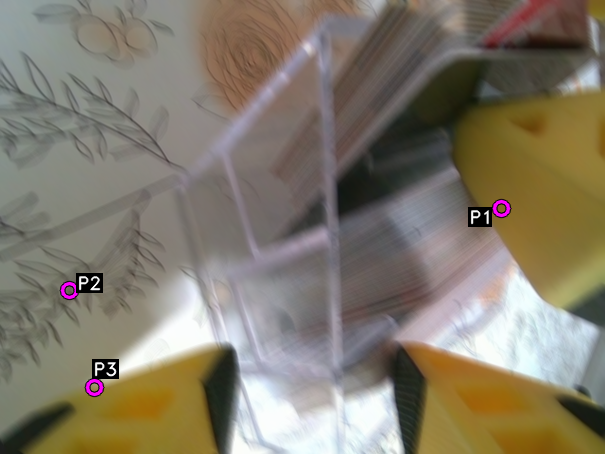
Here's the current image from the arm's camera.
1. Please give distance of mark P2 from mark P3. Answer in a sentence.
Measured in 3D, the distance from mark P2 to mark P3 is 3.0 centimeters.
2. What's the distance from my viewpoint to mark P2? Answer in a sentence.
The distance between the camera and mark P2 comes out to 8.9 centimeters.
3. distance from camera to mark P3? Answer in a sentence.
Relative to the camera, mark P3 sits at a depth of 7.0 centimeters.
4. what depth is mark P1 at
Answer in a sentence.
In this image, the depth of mark P1 is roughly 7.0 centimeters.
